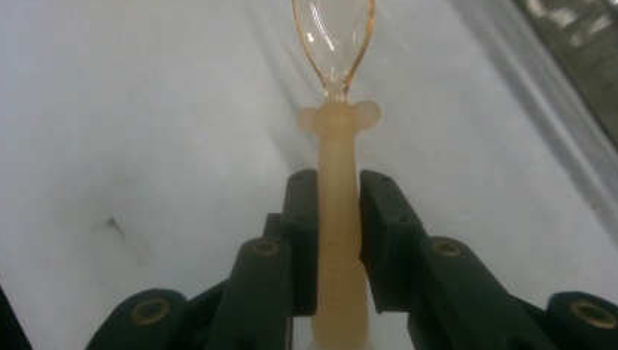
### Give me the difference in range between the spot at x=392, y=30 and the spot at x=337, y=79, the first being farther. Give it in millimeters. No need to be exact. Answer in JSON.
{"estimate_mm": 52}

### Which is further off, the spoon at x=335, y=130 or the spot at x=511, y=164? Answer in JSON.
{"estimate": "spot at x=511, y=164"}

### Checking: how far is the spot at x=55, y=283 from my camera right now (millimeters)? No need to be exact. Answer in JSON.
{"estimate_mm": 123}

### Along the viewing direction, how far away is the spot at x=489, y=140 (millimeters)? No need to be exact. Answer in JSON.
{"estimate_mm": 140}

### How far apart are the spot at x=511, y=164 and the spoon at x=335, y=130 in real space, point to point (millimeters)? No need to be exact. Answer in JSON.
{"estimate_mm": 98}

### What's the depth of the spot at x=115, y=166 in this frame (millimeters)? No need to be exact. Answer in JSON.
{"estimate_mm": 129}

